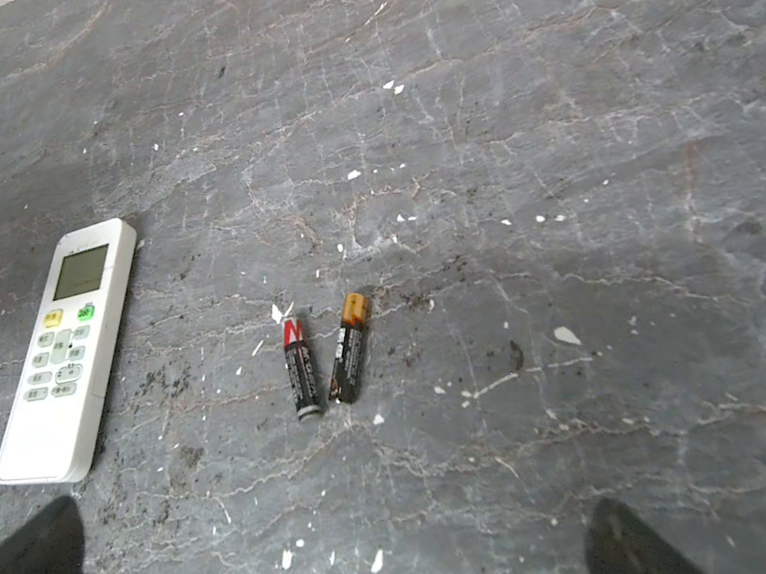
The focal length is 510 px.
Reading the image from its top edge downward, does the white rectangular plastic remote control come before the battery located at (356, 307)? no
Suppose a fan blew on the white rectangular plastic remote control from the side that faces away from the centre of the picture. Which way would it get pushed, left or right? right
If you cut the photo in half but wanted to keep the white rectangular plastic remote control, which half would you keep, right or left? left
